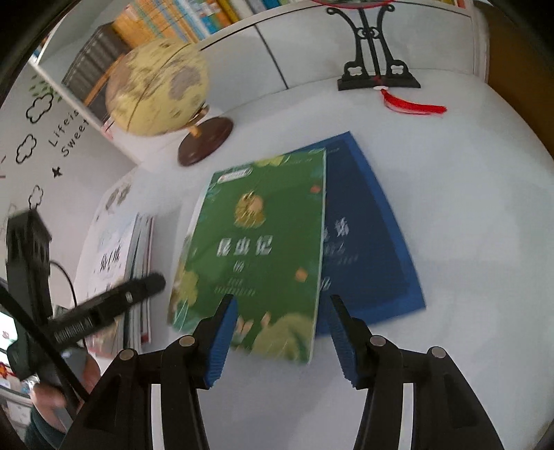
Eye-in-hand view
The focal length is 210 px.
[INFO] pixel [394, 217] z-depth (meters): 0.176
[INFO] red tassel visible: 1
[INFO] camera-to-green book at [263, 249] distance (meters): 0.204
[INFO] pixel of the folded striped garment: No folded striped garment in this image
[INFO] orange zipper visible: 0
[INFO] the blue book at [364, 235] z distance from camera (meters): 0.181
